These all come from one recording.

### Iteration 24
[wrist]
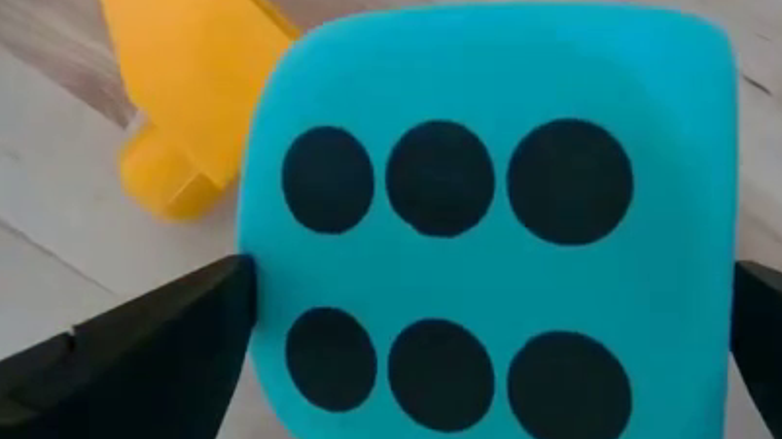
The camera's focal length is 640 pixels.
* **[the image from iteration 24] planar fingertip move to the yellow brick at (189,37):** Left by 0.066 metres; up by 0.034 metres.

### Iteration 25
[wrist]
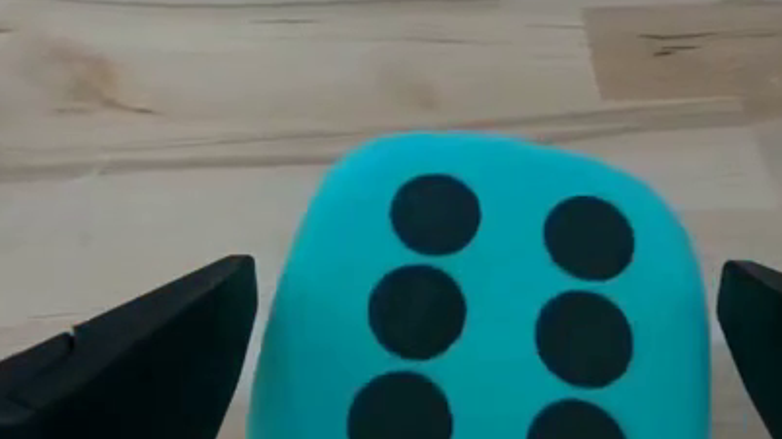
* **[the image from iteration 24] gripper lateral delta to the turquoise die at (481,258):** Left by 0.003 metres.
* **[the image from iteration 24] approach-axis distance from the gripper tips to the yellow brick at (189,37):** 0.052 metres.
